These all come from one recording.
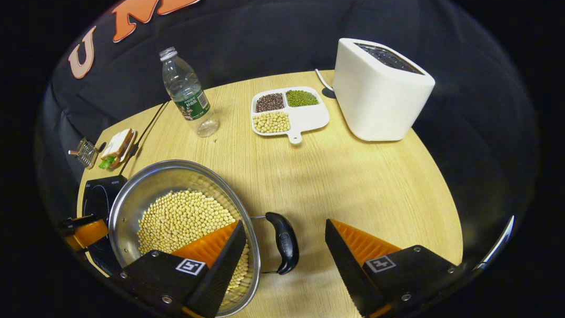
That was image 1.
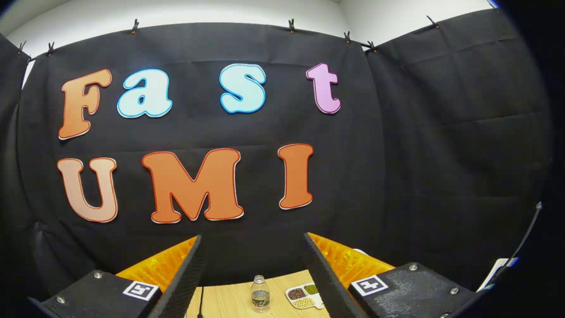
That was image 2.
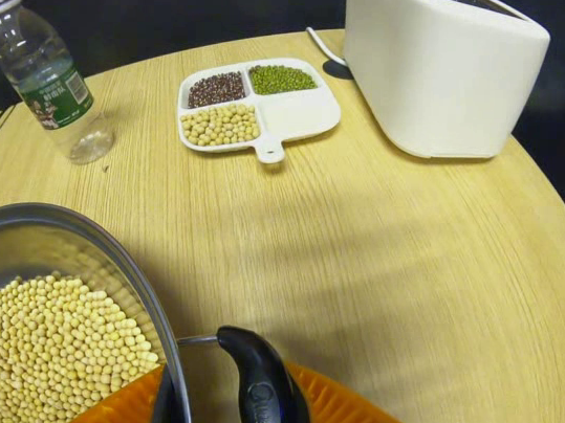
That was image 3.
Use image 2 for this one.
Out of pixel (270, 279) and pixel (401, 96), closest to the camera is pixel (270, 279).
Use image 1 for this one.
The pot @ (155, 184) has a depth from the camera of 0.219 metres.
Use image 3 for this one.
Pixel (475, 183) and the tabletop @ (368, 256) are 0.138 metres apart.
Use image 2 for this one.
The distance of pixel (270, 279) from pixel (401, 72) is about 1.327 metres.
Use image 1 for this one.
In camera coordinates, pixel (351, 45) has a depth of 0.222 metres.
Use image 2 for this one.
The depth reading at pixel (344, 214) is 0.962 metres.
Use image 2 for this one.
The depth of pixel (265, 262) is 0.793 metres.
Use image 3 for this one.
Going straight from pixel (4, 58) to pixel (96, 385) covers 0.300 metres.
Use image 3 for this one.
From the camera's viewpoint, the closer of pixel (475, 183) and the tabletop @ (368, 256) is the tabletop @ (368, 256).
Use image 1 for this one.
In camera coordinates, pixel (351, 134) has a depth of 0.304 metres.
